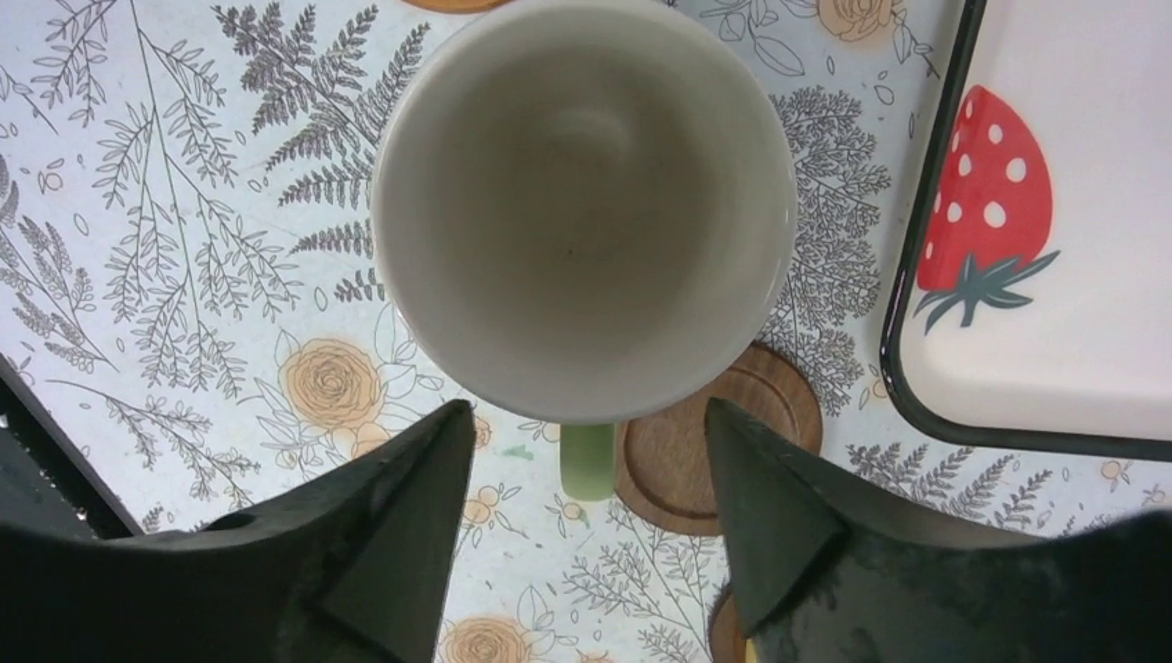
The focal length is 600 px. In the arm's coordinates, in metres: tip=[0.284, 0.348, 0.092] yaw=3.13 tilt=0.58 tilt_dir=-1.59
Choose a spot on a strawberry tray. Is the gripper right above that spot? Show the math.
Strawberry tray: pixel (1027, 348)
Spot straight below the gripper: (588, 411)
Error right in the image ≈ 0.173 m
Error up in the image ≈ -0.012 m, after correcting for the viewing angle (in raw pixels, the point is above the landing spot)
Image right, in the arm's axes = (cos(yaw), sin(yaw)) = (cos(3.13), sin(3.13)) = (-1.000, 0.012)
Image up, in the arm's axes = (-sin(yaw), cos(yaw)) = (-0.012, -1.000)
Move = error right × image right + error up × image up = 0.173 × (-1.000, 0.012) + (-0.012) × (-0.012, -1.000) = (-0.173, 0.014) m
Goal = tip + move = (0.284, 0.348) + (-0.173, 0.014) = (0.111, 0.362) m
Length of the move = √((-0.173)² + 0.014²) = 0.174 m
Lined up (within 0.02 m)? 0.174 ≥ 0.02, so no
